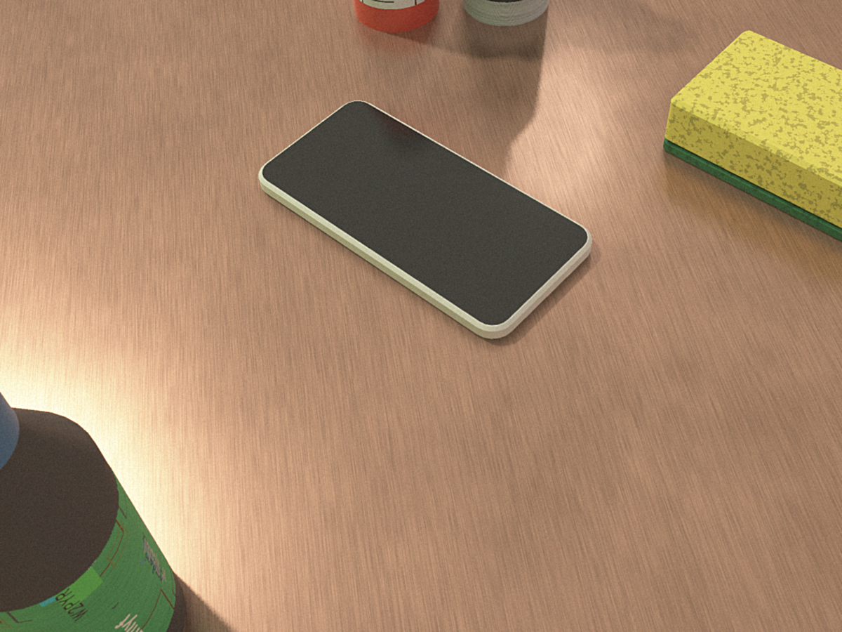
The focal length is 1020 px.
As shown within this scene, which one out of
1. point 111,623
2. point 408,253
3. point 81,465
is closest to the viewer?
point 81,465

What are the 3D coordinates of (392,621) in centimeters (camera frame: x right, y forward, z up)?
(-1.0, 35.5, -10.6)

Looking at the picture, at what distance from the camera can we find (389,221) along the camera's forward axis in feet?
1.51

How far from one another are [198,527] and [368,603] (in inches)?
2.82

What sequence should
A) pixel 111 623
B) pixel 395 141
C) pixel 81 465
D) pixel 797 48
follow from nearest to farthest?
pixel 81 465, pixel 111 623, pixel 395 141, pixel 797 48

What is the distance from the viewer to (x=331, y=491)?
1.272 ft

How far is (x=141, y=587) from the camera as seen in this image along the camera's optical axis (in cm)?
31.7

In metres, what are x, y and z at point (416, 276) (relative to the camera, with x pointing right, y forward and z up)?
(-0.002, 0.439, 0.017)

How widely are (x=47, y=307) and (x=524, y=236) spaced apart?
212 millimetres

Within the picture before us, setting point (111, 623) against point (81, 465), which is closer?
point (81, 465)

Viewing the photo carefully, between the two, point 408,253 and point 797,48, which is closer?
point 408,253

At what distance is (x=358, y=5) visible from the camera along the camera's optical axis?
1.815ft

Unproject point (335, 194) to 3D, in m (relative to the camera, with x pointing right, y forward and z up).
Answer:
(-0.039, 0.471, 0.056)

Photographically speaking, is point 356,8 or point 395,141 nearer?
point 395,141

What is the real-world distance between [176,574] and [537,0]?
0.35m

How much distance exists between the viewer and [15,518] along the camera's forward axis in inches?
10.38

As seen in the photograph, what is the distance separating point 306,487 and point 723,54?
0.28 metres

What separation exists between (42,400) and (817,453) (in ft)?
1.01

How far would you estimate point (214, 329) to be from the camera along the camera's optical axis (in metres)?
0.44

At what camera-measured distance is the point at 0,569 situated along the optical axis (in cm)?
26.6

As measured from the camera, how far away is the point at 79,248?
471mm

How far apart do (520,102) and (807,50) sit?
0.500ft

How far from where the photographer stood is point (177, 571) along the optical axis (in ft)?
1.22
